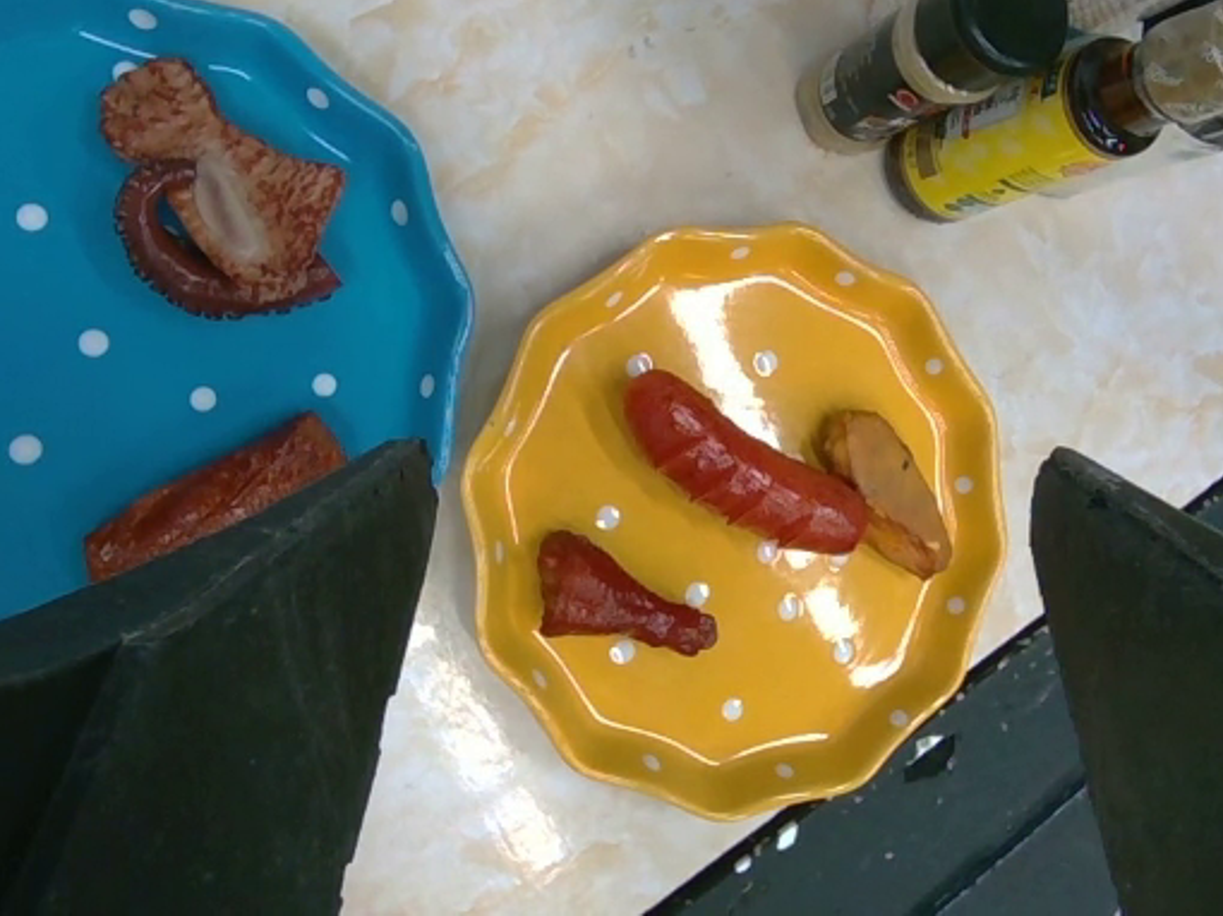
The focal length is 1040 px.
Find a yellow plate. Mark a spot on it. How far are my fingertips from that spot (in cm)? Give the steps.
Where the fingertips would meet: at (722, 475), depth ≈ 14.9 cm
Yellow plate: at (751, 725), depth ≈ 35.4 cm
Ahead = object depth − fingertip depth = 35.4 − 14.9 = 20.5 cm
Right of the fingertips ≈ 1.0 cm
Down from the fingertips ≈ 11.2 cm
Straight-line distance = √(ahead² + right² + down²) = √(20.5² + 1.0² + 11.2²) = 23.4 cm
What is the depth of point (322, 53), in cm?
32.7
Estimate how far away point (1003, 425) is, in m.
0.413
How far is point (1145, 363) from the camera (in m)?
0.443
